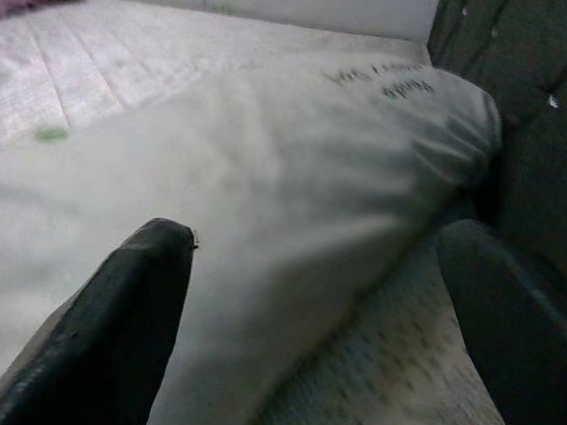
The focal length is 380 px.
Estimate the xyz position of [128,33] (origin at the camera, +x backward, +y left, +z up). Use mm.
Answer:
(-1049, 424, 491)

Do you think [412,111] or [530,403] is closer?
[530,403]

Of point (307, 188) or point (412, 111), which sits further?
point (412, 111)

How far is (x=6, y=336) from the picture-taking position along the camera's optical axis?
0.676 feet

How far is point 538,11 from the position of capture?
1.383 feet

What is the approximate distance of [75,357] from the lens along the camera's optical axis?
55 mm

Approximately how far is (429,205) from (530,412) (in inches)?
12.01

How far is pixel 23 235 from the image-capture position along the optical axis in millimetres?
242

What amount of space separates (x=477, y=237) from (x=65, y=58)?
998 mm

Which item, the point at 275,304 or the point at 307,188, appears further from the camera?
the point at 307,188

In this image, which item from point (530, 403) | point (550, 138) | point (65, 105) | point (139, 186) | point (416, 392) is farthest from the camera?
point (65, 105)

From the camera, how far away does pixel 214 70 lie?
0.865 meters

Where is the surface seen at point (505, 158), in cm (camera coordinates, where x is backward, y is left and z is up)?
(-42.0, -24.7, 6.0)

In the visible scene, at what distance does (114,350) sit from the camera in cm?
6.2

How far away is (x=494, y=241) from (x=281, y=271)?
148mm

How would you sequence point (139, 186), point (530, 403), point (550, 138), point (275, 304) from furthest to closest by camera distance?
1. point (550, 138)
2. point (139, 186)
3. point (275, 304)
4. point (530, 403)

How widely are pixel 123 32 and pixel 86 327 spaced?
1.191 m

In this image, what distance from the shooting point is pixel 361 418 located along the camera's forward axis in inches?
10.45

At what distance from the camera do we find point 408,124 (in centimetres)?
35.0

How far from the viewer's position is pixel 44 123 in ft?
2.004

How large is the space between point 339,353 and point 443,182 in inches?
7.49

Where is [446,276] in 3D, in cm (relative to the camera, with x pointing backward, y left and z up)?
(-10.0, -4.3, -1.7)
